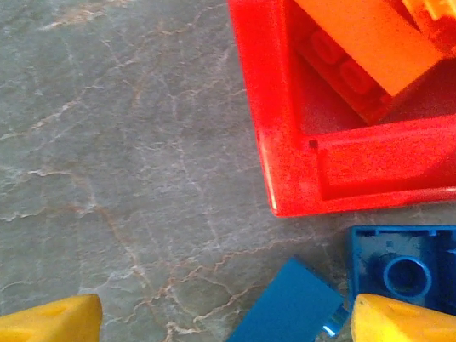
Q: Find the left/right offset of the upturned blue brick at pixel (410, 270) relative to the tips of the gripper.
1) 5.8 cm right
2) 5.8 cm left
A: 1) 5.8 cm right
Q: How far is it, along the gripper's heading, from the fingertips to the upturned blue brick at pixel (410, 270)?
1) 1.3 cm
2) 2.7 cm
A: 1) 1.3 cm
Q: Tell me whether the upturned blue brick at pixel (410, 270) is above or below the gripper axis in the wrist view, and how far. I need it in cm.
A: 0.3 cm up.
